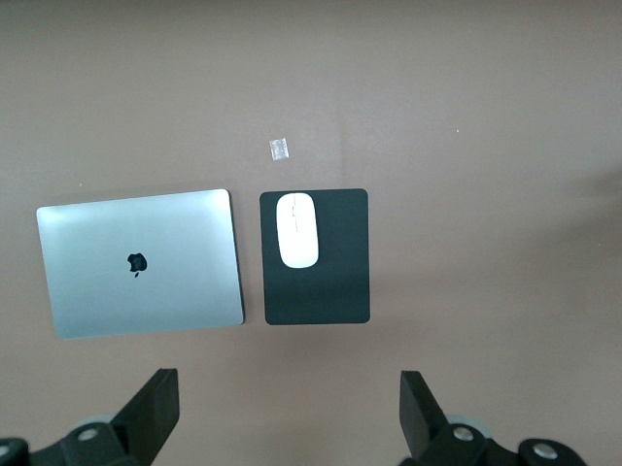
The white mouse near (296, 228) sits 404 millimetres from the gripper's fingertips.
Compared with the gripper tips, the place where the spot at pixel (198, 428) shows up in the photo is lower.
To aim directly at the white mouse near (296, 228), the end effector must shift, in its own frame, up.
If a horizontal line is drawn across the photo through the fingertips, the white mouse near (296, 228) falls above it.
